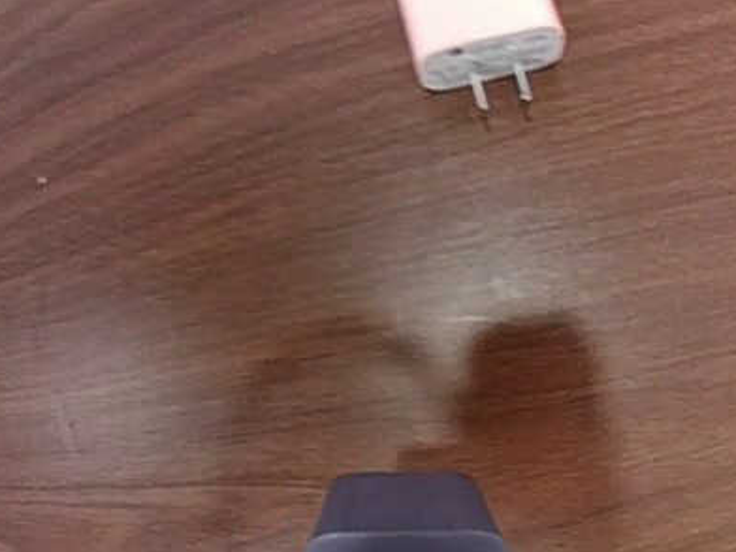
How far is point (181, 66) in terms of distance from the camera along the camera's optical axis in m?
0.209

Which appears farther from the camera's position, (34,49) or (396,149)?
(34,49)

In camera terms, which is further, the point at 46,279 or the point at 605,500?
the point at 46,279

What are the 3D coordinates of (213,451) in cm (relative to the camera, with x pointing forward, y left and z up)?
(18.9, 4.8, -5.4)

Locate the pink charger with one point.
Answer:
[473, 0]

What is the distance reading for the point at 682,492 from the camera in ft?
0.522

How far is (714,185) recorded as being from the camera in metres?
0.168

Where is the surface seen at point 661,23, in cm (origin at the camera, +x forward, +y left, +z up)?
(17.6, -9.2, 8.0)

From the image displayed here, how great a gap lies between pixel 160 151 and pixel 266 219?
47 mm

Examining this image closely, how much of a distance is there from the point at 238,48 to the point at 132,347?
0.347ft

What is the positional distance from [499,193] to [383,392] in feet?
0.218

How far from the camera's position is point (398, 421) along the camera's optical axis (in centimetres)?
17.9

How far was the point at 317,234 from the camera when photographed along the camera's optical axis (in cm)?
19.0

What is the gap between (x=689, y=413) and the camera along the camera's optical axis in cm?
16.2

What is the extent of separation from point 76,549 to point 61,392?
0.056 meters

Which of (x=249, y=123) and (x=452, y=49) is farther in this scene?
(x=249, y=123)

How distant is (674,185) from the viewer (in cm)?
17.0

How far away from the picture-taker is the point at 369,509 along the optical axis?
0.298 ft
